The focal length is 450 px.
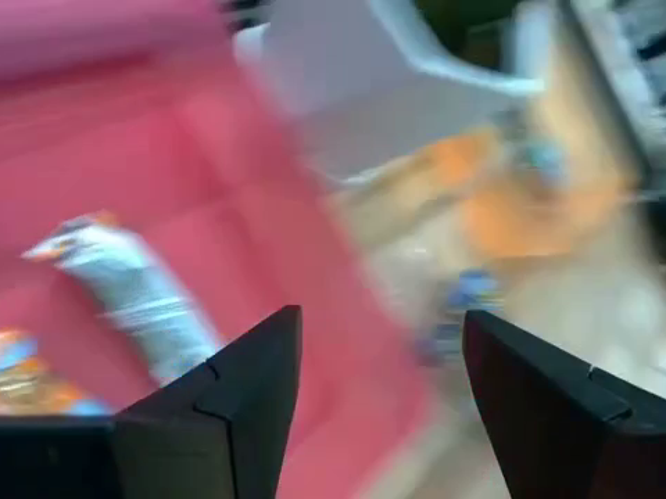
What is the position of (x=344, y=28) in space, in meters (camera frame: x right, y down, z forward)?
(0.006, -0.101, 0.205)

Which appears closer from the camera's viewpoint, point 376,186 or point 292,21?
point 292,21

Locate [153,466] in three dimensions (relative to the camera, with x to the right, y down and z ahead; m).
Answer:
(-0.016, 0.019, 0.039)

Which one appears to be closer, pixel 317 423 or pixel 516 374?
pixel 516 374

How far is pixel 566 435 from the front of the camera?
6.4 cm

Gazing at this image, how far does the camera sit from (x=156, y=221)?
0.255 meters

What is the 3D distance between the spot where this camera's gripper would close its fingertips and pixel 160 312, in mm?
148

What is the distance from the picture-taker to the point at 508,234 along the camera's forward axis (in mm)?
419

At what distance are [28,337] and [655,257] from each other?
677 mm

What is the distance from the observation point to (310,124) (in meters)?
0.253

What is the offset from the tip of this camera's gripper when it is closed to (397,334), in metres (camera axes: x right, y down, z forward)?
(0.020, 0.026, 0.132)

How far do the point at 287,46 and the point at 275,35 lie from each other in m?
0.012

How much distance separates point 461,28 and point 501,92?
0.037m

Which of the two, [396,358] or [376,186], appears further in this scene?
[376,186]

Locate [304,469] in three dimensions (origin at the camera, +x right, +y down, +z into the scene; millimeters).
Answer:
(-16, 125, 254)

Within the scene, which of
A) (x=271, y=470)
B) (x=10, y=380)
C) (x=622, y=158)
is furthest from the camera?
(x=622, y=158)

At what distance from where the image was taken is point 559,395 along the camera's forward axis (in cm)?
6.6

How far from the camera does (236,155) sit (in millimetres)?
281

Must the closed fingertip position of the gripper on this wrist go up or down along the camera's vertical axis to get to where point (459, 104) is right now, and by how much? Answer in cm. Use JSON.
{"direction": "up", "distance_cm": 9.5}

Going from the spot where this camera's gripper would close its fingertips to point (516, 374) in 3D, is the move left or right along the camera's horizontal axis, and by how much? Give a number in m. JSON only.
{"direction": "right", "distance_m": 0.018}

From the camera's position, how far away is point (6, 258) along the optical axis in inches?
8.46

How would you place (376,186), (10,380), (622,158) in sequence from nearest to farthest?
(10,380) → (376,186) → (622,158)

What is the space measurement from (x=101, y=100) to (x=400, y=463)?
29.1 centimetres

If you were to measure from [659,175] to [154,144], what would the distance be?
25.89 inches

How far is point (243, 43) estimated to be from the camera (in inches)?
11.17

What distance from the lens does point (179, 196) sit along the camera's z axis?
0.265 metres

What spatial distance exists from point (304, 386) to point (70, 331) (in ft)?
0.428
